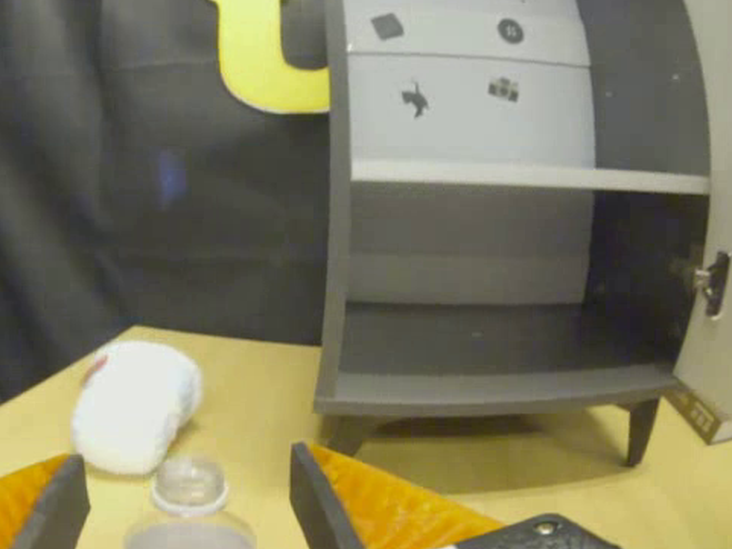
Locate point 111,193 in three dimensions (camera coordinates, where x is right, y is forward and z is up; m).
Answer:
(-0.465, 0.797, 0.167)

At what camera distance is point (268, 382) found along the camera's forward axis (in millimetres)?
706

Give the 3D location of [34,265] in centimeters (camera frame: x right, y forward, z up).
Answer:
(-64.3, 79.6, 0.5)

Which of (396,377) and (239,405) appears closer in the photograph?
(396,377)

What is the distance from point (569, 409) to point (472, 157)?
1.303 feet

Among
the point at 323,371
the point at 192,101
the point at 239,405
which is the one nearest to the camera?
the point at 323,371

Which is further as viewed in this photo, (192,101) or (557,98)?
(192,101)

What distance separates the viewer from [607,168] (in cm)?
60.5

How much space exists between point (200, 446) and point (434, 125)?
0.55 meters

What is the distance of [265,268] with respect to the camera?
0.85 meters

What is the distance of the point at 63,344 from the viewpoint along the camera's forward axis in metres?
0.86

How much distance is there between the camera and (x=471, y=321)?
598 mm

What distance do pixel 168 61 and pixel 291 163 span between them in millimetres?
314

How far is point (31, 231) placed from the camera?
0.78m

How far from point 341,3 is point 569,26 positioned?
47.1 centimetres

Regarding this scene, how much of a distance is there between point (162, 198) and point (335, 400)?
0.60m

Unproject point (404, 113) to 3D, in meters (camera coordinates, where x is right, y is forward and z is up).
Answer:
(0.062, 0.632, 0.241)

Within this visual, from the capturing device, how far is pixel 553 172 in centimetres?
39.4

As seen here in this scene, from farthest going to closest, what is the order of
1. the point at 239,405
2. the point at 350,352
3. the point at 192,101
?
1. the point at 192,101
2. the point at 239,405
3. the point at 350,352

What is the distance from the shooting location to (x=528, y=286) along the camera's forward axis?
67.6 centimetres

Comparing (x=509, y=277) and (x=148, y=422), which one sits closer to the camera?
(x=148, y=422)

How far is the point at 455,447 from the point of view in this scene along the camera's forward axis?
0.53 meters

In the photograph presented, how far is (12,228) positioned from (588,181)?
3.145ft
